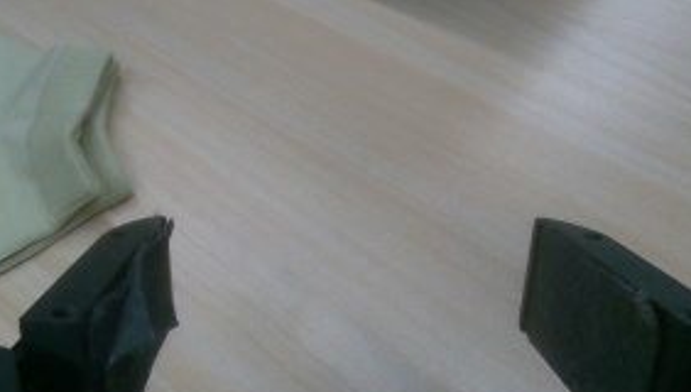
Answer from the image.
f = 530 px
What is the distance between the camera and the spot at (162, 143)?
(A) 12 cm
(B) 8 cm
(C) 18 cm
-> (C) 18 cm
What is the distance between the camera and the spot at (64, 180)?
(A) 8 cm
(B) 16 cm
(C) 2 cm
(D) 4 cm
-> (B) 16 cm
What is the distance between the camera and the spot at (422, 319)?
(A) 35 cm
(B) 23 cm
(C) 15 cm
-> (C) 15 cm
What is the distance between the camera and the spot at (471, 128)?
(A) 19 cm
(B) 29 cm
-> (A) 19 cm
